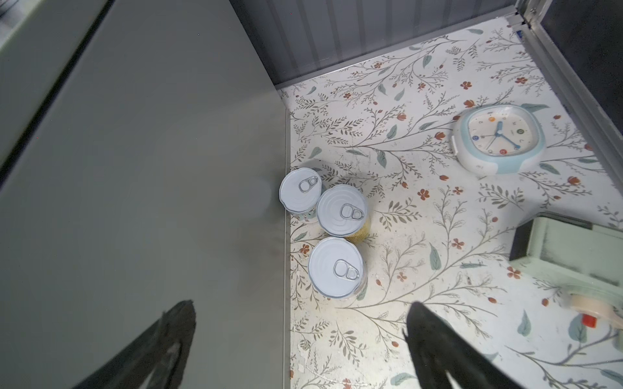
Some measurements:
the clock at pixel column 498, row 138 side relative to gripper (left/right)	right
